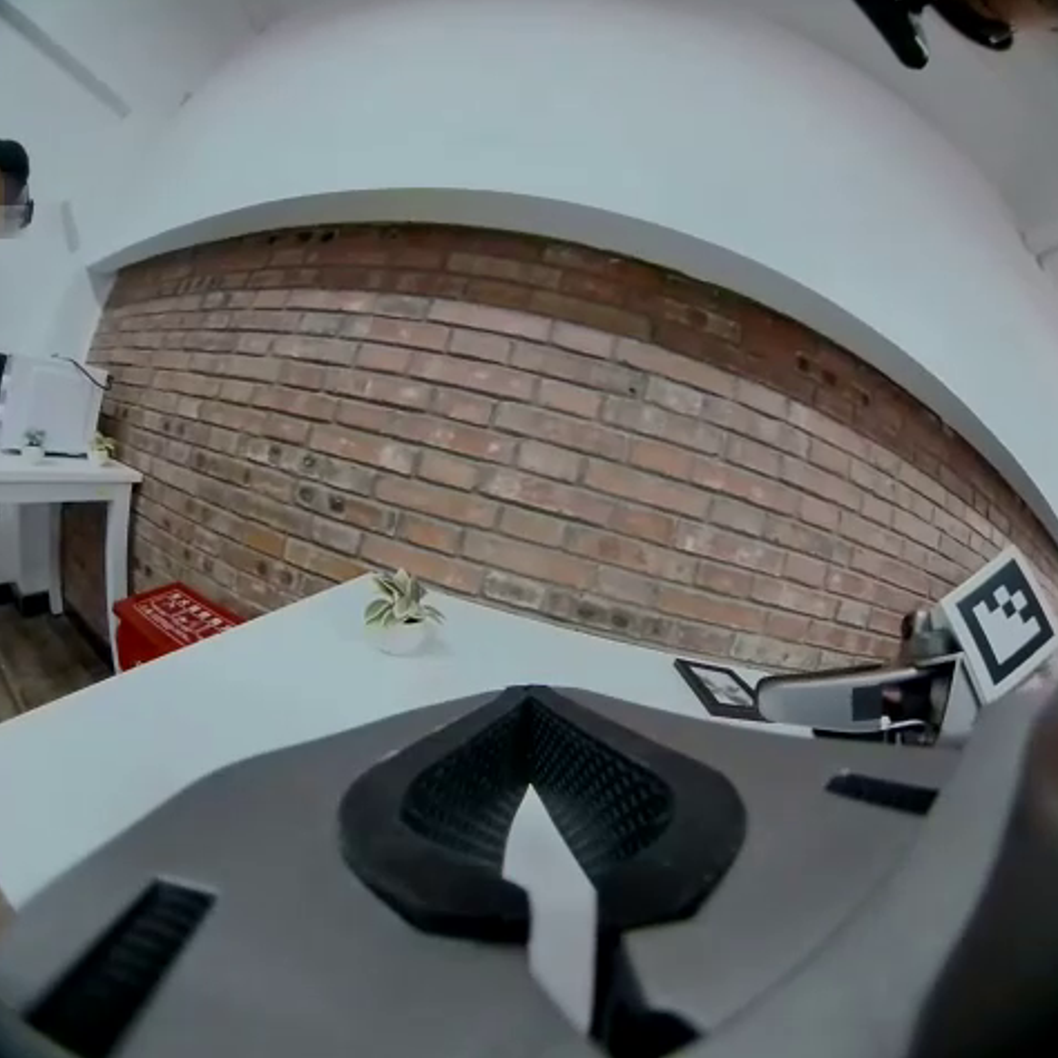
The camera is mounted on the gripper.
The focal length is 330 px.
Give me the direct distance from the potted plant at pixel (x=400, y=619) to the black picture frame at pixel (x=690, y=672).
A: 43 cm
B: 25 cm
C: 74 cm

A

